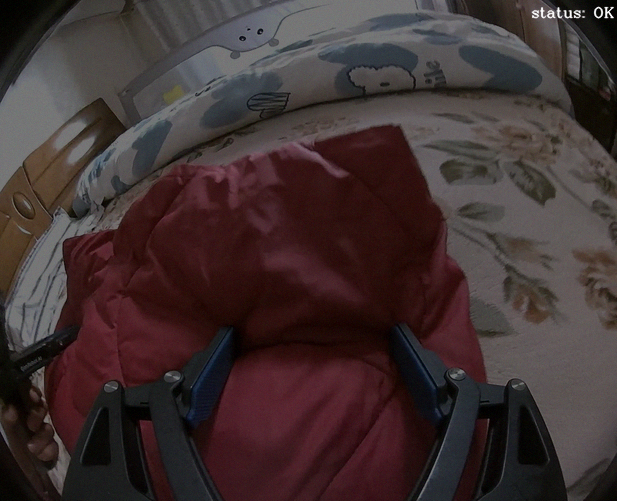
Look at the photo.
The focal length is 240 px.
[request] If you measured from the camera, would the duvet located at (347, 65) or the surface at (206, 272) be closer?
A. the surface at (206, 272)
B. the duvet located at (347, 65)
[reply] A
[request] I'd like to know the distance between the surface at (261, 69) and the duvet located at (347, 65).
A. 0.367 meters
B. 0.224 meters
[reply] B
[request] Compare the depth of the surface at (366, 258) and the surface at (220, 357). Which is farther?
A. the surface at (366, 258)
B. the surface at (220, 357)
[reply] A
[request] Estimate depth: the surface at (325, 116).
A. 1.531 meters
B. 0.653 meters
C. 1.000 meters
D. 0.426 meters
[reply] D
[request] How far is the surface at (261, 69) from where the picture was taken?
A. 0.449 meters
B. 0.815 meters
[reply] A
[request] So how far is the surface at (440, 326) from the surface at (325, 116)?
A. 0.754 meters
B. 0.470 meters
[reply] B
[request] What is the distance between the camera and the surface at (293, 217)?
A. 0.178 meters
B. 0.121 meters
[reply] B
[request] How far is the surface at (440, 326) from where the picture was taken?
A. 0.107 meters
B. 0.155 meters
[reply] A
